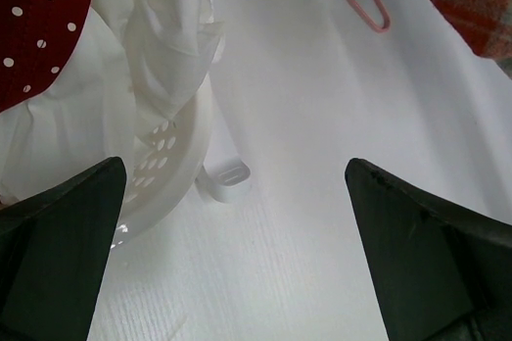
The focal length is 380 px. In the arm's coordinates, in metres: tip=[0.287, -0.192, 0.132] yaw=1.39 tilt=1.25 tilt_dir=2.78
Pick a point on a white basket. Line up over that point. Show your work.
White basket: at (164, 176)
Where the gripper would land: (151, 205)
Error right in the image ≈ -0.018 m, ignoring height (the point only appears right of the landing spot because of the viewpoint)
Error up in the image ≈ 0.003 m
Image right, in the arm's axes = (cos(yaw), sin(yaw)) = (cos(1.39), sin(1.39)) = (0.180, 0.984)
Image up, in the arm's axes = (-sin(yaw), cos(yaw)) = (-0.984, 0.180)
Move = error right · image right + error up · image up = -0.018 · (0.180, 0.984) + 0.003 · (-0.984, 0.180) = (-0.006, -0.017) m
Target = tip + move = (0.287, -0.192) + (-0.006, -0.017) = (0.281, -0.209) m
Distance to move = √((-0.006)² + (-0.017)²) = 0.018 m
Lined up to begin with (within 0.02 m)? 0.018 < 0.02, so yes
